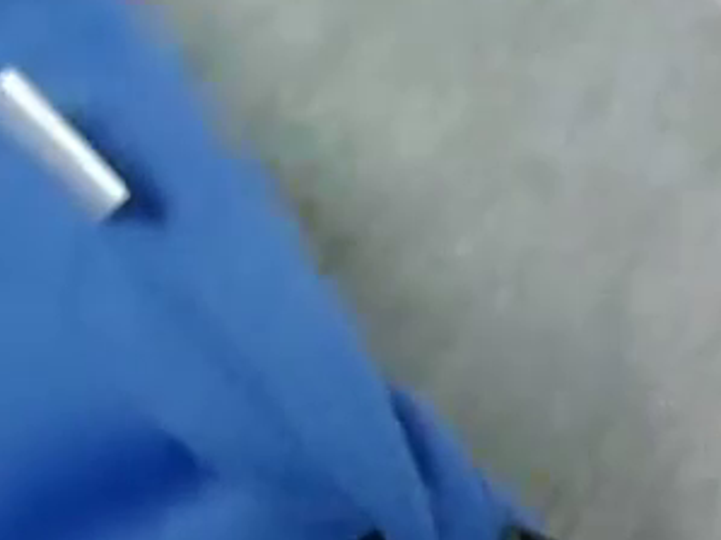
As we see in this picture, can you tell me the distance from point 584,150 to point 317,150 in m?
0.077

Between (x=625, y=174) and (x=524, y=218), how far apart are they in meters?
0.038

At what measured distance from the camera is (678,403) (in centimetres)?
28.5

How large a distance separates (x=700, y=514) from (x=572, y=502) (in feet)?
0.136

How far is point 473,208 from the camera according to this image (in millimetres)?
274

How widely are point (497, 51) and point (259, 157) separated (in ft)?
0.247

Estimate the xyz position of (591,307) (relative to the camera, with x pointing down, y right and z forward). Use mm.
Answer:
(10, 60, 281)

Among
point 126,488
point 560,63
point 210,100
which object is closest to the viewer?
point 126,488

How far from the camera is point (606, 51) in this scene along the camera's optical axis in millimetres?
304

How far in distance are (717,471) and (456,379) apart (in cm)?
8.3

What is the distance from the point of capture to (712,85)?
12.52 inches

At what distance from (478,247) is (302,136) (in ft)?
0.165

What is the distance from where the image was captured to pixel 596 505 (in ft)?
0.873

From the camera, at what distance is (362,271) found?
257mm

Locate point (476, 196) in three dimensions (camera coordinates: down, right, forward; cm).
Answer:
(-1.9, 2.9, 27.5)

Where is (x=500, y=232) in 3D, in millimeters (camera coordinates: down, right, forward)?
(-10, 35, 276)

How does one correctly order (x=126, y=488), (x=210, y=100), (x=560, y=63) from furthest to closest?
(x=560, y=63), (x=210, y=100), (x=126, y=488)

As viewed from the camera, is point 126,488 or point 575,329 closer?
point 126,488

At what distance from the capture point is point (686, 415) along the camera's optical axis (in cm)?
28.5

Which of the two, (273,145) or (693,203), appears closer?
(273,145)

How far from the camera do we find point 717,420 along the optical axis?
0.288 metres

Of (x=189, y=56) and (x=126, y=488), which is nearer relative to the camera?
(x=126, y=488)

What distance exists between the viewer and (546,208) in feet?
0.929
